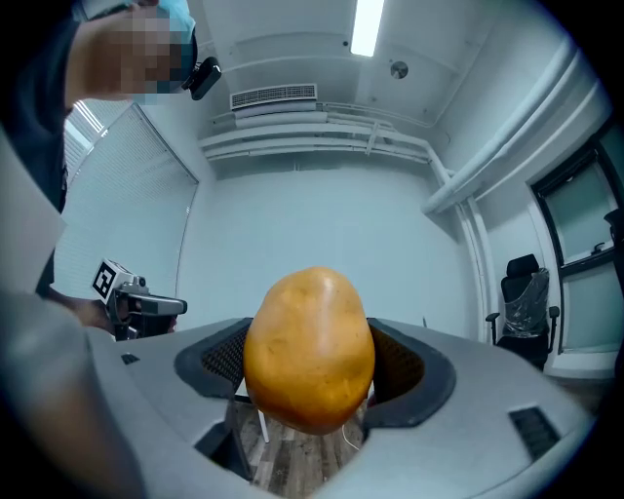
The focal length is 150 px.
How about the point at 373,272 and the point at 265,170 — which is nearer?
the point at 373,272

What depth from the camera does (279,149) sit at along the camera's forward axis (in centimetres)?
157.9

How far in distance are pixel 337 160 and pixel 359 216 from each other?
946 mm

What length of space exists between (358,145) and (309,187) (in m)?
0.814

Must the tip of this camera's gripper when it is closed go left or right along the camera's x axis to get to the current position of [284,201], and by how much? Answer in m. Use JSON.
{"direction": "left", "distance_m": 0.313}

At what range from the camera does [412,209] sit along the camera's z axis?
168.7 cm

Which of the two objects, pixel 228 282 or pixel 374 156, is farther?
pixel 374 156

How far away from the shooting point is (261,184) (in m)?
1.753

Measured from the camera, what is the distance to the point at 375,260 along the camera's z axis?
147.8cm

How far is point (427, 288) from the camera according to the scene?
1.380m

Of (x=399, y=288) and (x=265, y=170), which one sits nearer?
(x=399, y=288)

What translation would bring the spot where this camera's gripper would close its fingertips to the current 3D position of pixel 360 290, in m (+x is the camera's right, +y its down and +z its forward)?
(0.492, 0.387, 1.280)

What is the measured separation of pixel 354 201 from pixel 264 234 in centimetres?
111.4

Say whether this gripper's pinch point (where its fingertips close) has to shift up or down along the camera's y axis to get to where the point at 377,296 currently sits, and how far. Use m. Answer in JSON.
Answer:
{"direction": "down", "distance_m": 0.453}

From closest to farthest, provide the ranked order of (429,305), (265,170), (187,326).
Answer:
(187,326)
(429,305)
(265,170)

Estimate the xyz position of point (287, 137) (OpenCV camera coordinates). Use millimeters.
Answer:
(-285, -1282, 1488)

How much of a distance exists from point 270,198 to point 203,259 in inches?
41.76

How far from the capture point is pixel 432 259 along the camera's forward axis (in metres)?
1.481

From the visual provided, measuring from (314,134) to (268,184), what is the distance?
2.746 ft

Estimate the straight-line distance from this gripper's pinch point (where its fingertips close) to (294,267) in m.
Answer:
1.353

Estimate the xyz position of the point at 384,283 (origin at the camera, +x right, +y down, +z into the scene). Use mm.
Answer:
(758, 378, 1408)

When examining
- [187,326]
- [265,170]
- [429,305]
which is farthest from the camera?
[265,170]

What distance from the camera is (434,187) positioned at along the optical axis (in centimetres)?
173.4

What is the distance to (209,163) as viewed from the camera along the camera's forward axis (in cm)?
155.2

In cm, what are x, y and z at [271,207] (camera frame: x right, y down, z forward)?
(-46.4, -46.2, 164.9)

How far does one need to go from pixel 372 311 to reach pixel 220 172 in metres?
2.645

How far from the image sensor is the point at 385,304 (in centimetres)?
134.3
